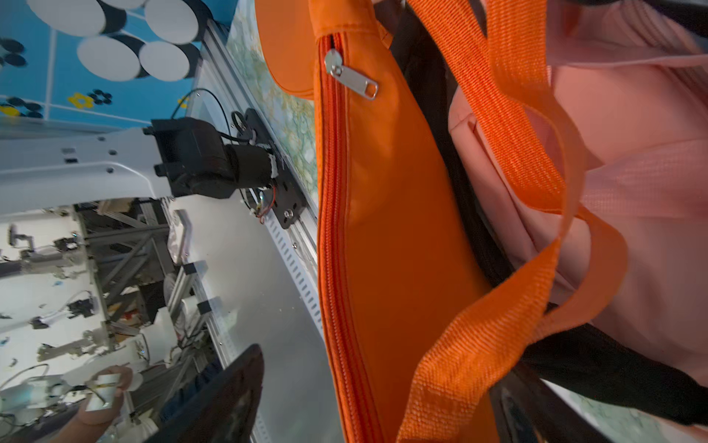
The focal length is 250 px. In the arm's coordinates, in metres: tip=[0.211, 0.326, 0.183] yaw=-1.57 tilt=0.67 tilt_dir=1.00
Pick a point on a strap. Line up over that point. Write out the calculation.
Strap: pixel (500, 69)
Spot straight below the gripper: (470, 254)
Offset right in the picture ~ 0.031 m
Offset up in the picture ~ 0.110 m
Picture right, in the arm's axes = (cos(yaw), sin(yaw)) = (cos(-1.57), sin(-1.57)) = (0.001, -1.000)
Picture up, in the arm's axes = (-sin(yaw), cos(yaw)) = (1.000, 0.001)
Move = offset right * picture right + offset up * picture up = 0.031 * (0.001, -1.000) + 0.110 * (1.000, 0.001) = (0.110, -0.031) m
Goal = tip + move = (0.211, 0.326) + (0.110, -0.031) = (0.321, 0.295) m
Distance to move = sqrt(0.110**2 + (-0.031)**2) = 0.114 m
Lined up before moving (within 0.02 m)? 0.114 >= 0.02, so no
